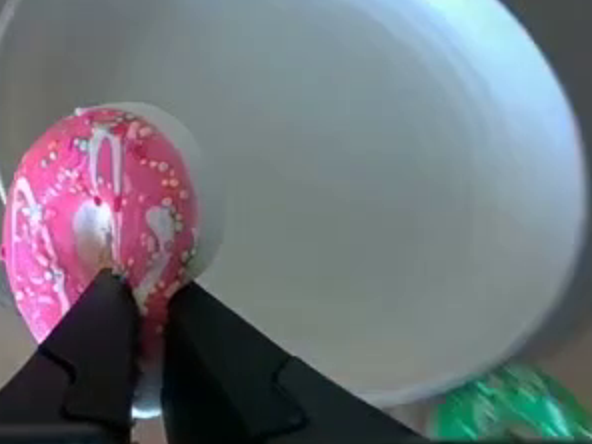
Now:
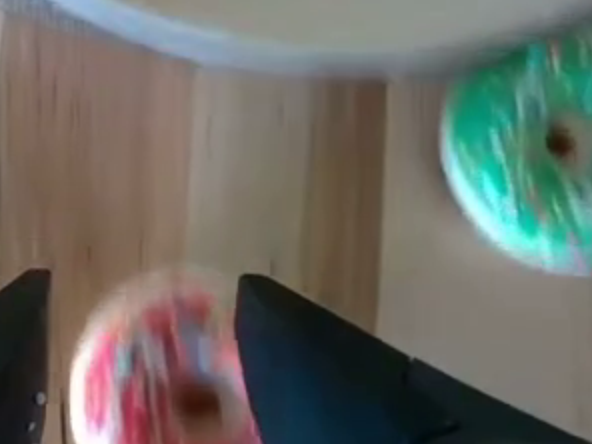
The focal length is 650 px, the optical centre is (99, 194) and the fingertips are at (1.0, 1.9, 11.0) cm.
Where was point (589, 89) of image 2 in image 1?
[525, 406]
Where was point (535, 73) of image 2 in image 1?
[484, 398]
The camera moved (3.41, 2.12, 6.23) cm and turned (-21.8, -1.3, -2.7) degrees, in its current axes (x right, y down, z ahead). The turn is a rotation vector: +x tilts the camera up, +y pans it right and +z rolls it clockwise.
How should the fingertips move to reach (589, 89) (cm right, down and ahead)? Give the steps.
Same point in image 1: (525, 406)
Lens distortion: too large to triangulate
Depth by eye ≈ 12.3 cm
Right of the camera = (x − centre x) × depth ÷ focal length = (589 − 99) × 12.3 ÷ 650 = 9.3 cm
Down from the camera = (y − centre y) × depth ÷ focal length = (89 − 194) × 12.3 ÷ 650 = -2.0 cm
From the fingertips = (right, down, depth) − fingertips = (9.3, -2.0, 12.3) − (1.0, 1.9, 11.0) = (8.3, -3.9, 1.3) cm
Between the fingers? no
